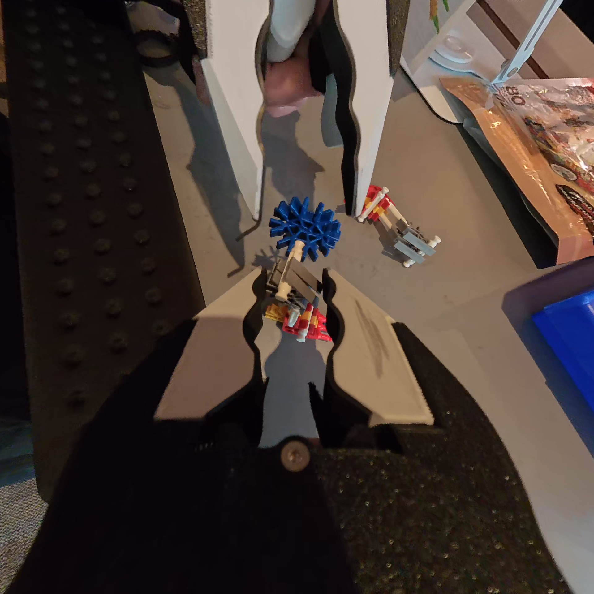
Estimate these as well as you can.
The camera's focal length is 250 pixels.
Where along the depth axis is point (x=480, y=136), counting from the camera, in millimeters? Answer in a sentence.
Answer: From the lens, point (x=480, y=136) is about 279 millimeters away.
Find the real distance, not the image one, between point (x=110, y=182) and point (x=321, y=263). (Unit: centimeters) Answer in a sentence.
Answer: Measured in 3D, the distance from point (x=110, y=182) to point (x=321, y=263) is 16.3 centimeters.
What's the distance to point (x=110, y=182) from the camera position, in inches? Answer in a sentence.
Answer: Point (x=110, y=182) appears at a camera distance of 6.9 inches.
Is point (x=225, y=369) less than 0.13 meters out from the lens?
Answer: Yes.
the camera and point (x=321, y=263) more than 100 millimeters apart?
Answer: Yes.
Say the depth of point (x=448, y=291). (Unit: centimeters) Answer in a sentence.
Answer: The z-distance from the camera to point (x=448, y=291) is 21.5 centimeters.
